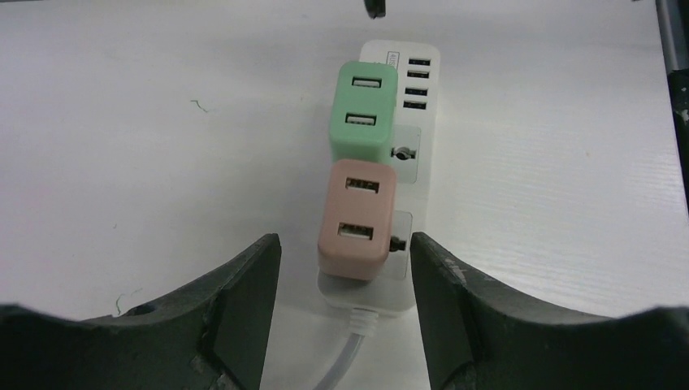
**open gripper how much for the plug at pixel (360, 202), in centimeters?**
2.4 centimeters

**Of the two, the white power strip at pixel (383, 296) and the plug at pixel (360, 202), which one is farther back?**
the white power strip

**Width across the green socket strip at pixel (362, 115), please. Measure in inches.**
1.0 inches

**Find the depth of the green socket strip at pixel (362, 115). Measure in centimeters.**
14.3 centimeters

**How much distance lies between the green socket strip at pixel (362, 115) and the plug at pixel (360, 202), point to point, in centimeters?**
3.8 centimeters

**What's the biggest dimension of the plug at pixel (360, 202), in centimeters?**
4.5 centimeters

